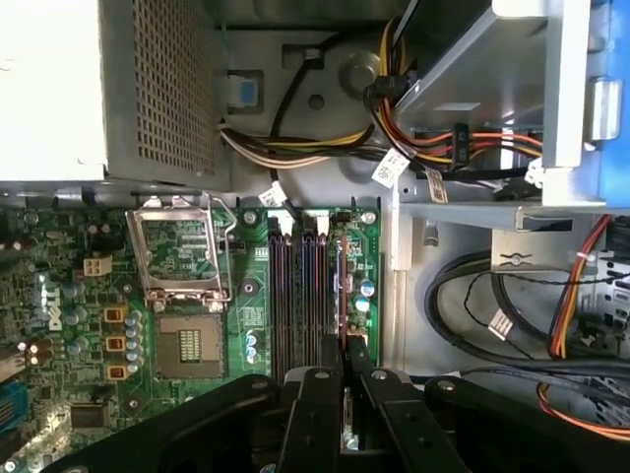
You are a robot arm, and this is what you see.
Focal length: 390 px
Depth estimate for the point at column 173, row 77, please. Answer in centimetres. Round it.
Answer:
approximately 14 centimetres
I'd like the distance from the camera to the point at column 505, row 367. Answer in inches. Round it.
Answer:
approximately 10 inches
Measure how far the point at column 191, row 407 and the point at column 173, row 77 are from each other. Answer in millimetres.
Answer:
approximately 112 millimetres
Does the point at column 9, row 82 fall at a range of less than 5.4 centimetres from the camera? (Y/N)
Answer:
N
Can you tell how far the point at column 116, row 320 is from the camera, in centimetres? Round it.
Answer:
approximately 23 centimetres
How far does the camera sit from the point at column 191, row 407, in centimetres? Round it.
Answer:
approximately 10 centimetres
